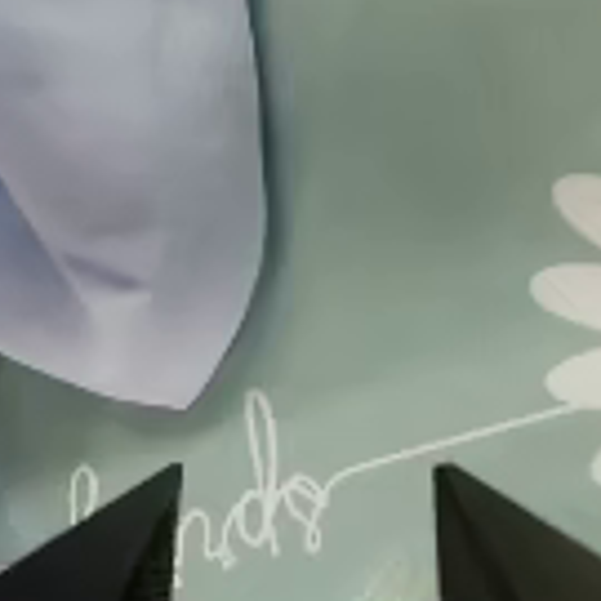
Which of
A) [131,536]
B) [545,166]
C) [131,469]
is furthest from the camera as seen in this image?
[131,469]

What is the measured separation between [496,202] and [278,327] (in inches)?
2.62

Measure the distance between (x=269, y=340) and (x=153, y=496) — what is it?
3.59 inches

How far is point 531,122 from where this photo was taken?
21.4 cm

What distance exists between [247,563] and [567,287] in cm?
12.5

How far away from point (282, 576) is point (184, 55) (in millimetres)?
144

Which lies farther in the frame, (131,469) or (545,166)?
(131,469)

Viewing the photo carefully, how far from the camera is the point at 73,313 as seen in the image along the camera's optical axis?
28.3 cm

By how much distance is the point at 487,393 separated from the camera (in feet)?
0.79

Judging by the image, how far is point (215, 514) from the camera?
28.8 centimetres

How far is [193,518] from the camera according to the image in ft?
0.96

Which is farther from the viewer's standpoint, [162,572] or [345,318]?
[345,318]

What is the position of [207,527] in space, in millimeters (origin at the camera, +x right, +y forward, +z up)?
(-27, 291, -65)

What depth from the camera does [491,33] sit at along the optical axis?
212mm

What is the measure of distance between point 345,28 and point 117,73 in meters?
0.06

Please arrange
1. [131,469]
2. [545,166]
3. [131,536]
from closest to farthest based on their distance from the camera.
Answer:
[131,536] < [545,166] < [131,469]

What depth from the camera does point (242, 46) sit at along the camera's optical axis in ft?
0.78

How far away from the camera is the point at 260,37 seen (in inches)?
9.25

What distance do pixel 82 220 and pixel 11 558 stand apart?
0.13 metres

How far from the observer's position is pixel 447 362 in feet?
0.79

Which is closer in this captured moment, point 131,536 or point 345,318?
point 131,536

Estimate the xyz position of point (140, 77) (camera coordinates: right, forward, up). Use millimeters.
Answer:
(-39, 248, 54)

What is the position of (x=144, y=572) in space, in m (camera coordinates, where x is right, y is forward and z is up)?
(-0.025, 0.163, -0.043)
